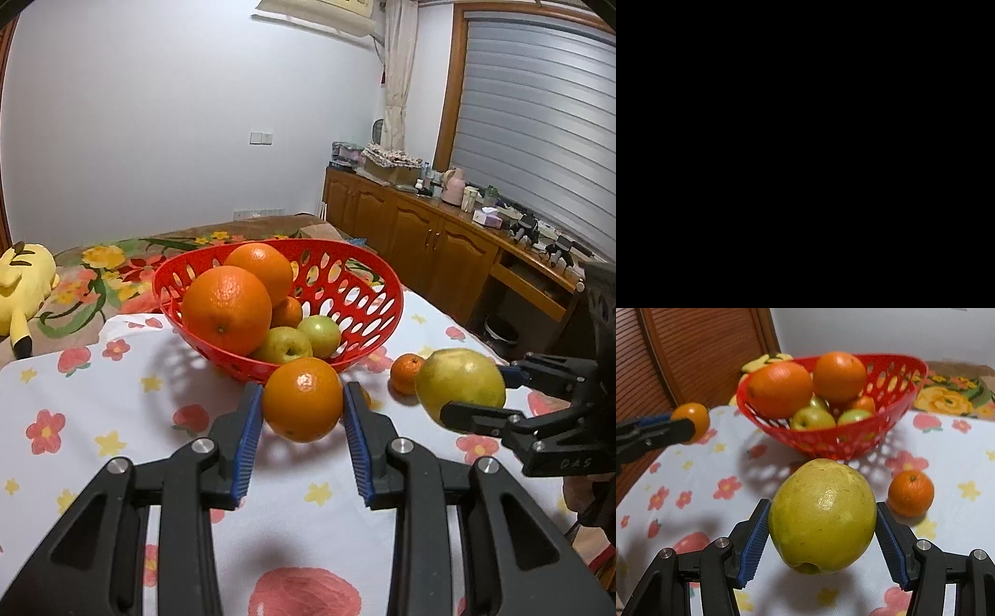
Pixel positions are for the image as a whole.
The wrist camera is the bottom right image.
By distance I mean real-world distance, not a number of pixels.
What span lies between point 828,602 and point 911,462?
0.607 ft

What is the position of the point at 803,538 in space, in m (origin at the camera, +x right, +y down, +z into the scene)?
(-0.001, 0.034, 0.088)

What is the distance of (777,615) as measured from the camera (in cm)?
14.1

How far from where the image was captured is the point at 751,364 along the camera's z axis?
993 mm

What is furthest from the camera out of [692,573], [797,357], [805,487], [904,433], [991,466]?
[797,357]

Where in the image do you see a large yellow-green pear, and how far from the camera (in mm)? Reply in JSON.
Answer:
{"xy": [823, 516], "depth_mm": 89}

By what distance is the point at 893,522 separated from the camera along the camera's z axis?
0.09m

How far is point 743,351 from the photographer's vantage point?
1.03 metres

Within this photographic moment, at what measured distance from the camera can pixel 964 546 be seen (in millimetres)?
136

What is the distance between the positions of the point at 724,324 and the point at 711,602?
118.4 cm

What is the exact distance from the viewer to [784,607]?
146 mm

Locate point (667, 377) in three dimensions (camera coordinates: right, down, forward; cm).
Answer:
(-59.1, -34.0, 66.3)

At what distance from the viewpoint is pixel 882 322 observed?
1.51 meters

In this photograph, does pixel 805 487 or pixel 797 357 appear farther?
pixel 797 357

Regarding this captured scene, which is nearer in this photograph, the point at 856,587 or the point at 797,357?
the point at 856,587

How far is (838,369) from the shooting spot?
0.26 m

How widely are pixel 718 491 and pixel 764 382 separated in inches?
6.35

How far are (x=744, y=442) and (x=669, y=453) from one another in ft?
0.68
